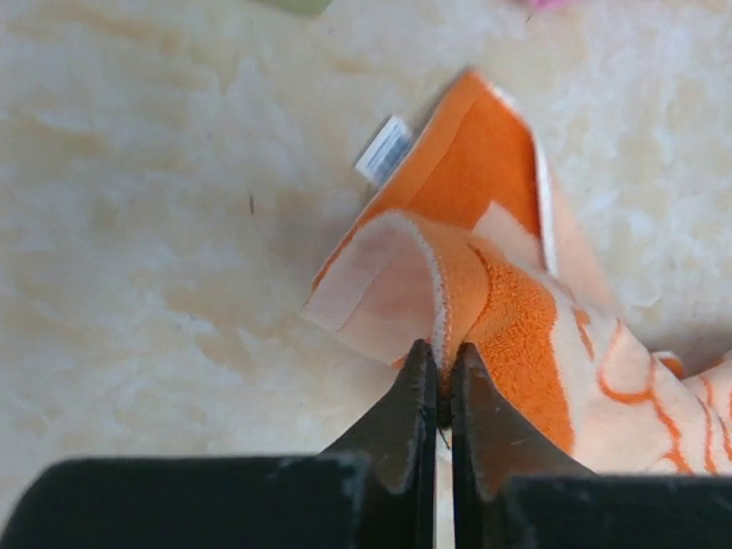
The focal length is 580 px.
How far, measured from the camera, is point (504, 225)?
304 mm

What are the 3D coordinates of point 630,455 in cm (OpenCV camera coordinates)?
(12.3, 8.4, 25.2)

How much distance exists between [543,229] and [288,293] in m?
0.141

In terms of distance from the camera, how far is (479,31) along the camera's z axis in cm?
30.5

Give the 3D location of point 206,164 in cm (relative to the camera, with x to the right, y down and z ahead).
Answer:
(-6.8, -4.8, 26.2)

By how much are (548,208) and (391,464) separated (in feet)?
0.850

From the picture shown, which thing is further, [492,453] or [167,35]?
[167,35]

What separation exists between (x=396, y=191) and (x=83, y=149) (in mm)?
133

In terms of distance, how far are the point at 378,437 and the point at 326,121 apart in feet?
0.707

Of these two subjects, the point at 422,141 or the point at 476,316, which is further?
the point at 422,141

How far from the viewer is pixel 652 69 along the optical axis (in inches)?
13.55

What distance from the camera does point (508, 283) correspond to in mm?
179

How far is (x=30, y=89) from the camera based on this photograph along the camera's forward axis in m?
0.242

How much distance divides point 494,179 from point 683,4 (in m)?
0.196

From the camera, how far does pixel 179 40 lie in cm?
25.8

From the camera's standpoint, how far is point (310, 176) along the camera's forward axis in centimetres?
27.6

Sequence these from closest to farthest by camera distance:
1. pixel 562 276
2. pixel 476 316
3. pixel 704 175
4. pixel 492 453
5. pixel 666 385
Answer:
pixel 492 453, pixel 476 316, pixel 666 385, pixel 562 276, pixel 704 175

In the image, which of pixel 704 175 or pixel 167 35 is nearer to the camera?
pixel 167 35

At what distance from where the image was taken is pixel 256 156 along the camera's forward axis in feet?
0.880

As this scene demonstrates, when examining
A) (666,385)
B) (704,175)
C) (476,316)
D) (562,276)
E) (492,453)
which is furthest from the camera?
(704,175)

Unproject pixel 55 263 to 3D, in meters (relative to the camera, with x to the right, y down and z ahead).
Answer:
(-0.121, -0.004, 0.244)

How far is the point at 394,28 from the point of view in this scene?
289 mm

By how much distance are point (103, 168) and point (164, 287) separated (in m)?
0.053
